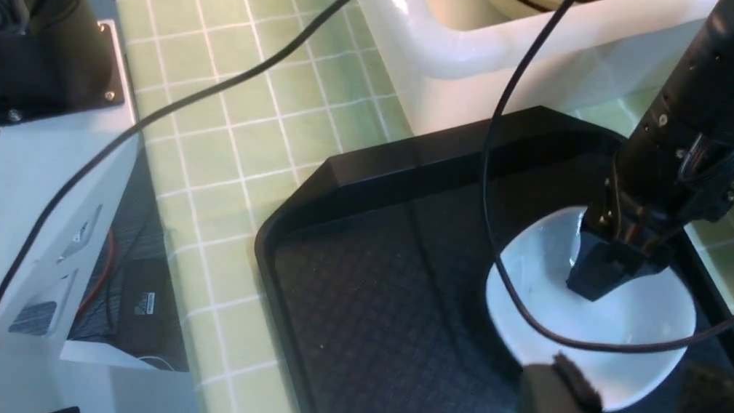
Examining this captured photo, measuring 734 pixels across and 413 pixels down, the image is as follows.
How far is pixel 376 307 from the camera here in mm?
453

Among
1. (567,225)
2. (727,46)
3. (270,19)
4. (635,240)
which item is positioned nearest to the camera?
(727,46)

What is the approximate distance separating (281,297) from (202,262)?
63 mm

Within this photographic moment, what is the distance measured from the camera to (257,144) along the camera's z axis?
0.51 metres

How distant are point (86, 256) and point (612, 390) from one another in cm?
43.8

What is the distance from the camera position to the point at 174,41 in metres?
0.55

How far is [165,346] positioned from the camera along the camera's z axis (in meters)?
1.15

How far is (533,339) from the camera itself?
1.447ft

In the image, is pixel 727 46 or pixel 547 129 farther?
pixel 547 129

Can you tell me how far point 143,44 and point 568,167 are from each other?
35.4cm

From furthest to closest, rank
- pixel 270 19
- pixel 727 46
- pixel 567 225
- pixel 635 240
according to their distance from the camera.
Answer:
1. pixel 270 19
2. pixel 567 225
3. pixel 635 240
4. pixel 727 46

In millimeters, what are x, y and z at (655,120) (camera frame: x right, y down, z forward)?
(150, -45, 345)

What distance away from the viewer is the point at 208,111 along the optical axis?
1.716 feet

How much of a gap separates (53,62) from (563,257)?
0.38 m

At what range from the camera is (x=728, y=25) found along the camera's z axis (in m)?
0.29

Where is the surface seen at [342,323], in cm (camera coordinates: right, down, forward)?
(-1.6, 8.0, 44.7)

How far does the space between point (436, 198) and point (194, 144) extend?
0.19 m

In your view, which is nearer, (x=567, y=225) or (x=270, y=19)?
(x=567, y=225)

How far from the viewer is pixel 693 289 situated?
18.46 inches

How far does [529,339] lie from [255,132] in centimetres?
25.7

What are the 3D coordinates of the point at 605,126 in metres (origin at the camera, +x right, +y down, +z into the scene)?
(0.191, -0.064, 0.531)

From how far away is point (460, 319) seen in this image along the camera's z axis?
45.2 cm
